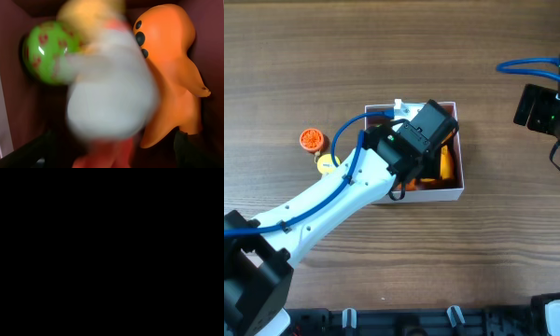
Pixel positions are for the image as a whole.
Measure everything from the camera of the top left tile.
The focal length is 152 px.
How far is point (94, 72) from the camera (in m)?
0.118
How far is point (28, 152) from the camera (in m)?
0.067
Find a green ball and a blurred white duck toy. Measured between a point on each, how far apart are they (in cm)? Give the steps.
Green ball: at (41, 58), depth ≈ 13.0 cm
Blurred white duck toy: at (106, 93), depth ≈ 11.4 cm
Gap in the image plane ≈ 6.4 cm
Depth gap = 13.0 - 11.4 = 1.6 cm
Distance = √(gap in the image plane² + depth gap²) = √(6.4² + 1.6²) = 6.6 cm
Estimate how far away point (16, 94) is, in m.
0.130
